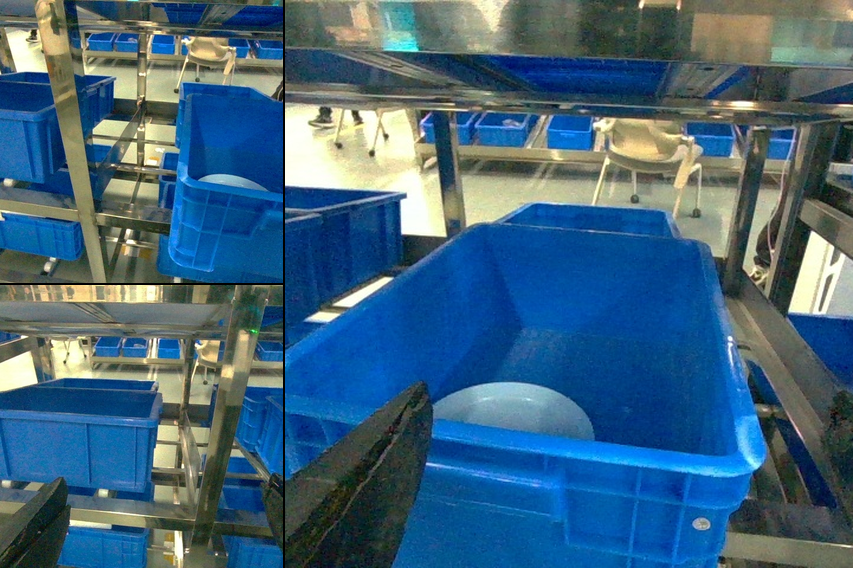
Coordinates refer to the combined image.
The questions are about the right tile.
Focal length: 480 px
<question>Which of the spot at pixel 352,502 and the spot at pixel 501,494 is at the front, depth-wise?</question>
<answer>the spot at pixel 352,502</answer>
<question>Can you tell how far the spot at pixel 317,536 is from the camera in cm?</question>
<answer>6.4 cm</answer>
<question>How far are the spot at pixel 415,445 and the spot at pixel 352,502 from each other in cm?</question>
<answer>2.0 cm</answer>
<question>Is the spot at pixel 803,143 less than 40 cm out from the lens? True or false?</question>
<answer>false</answer>
<question>Depth to the spot at pixel 415,445, please. (Unit: cm)</question>
<answer>9.0 cm</answer>
<question>When you look at this picture and think about how far things are from the camera, which would you say is nearer, the spot at pixel 327,234 or the spot at pixel 537,367?</question>
<answer>the spot at pixel 537,367</answer>
<question>Measure the straight-line distance from the spot at pixel 327,234 to the spot at pixel 537,367. (Unit: cm)</question>
<answer>49.8 cm</answer>
<question>What distance separates the spot at pixel 317,536 from the spot at pixel 501,494 in cm?</question>
<answer>22.2 cm</answer>
